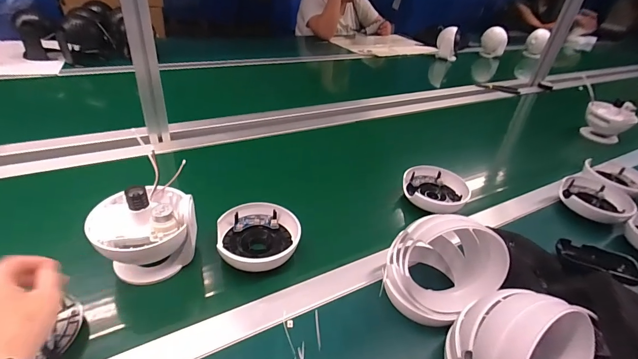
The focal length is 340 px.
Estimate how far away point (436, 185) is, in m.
0.59
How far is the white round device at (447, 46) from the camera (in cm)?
151.8
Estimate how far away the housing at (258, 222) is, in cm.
47.5
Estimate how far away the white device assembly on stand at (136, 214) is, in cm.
43.6
